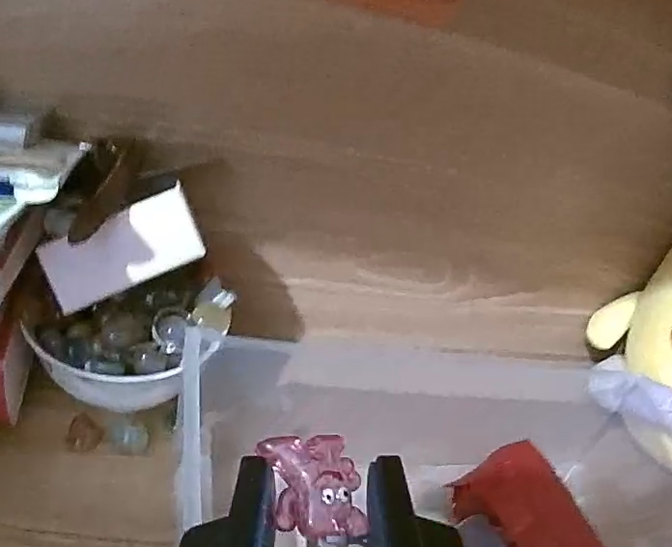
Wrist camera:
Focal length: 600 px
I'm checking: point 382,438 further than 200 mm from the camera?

Yes

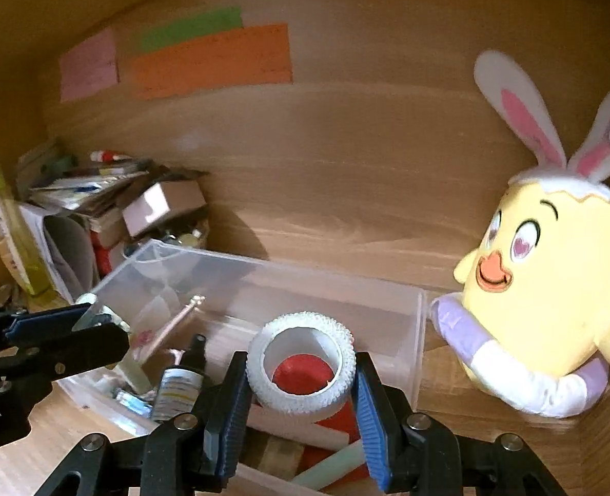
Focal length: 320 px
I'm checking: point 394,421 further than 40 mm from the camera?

Yes

